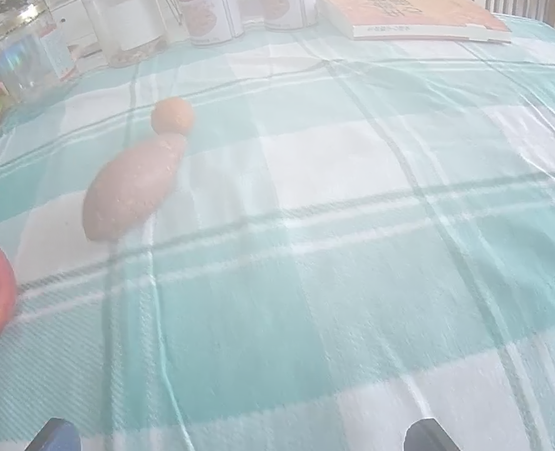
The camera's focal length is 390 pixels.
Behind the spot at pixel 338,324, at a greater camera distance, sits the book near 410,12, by 8.3 in.
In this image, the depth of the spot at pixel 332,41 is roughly 14.5 in.
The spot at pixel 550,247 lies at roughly 6.9 in from the camera.
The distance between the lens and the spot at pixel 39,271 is 8.0 in.
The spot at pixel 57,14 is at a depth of 80.0 in.
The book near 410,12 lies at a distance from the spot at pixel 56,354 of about 17.9 in.
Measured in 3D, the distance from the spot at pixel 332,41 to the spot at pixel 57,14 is 101.8 in.
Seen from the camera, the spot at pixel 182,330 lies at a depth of 6.5 in.
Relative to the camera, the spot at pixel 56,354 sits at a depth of 6.4 in.
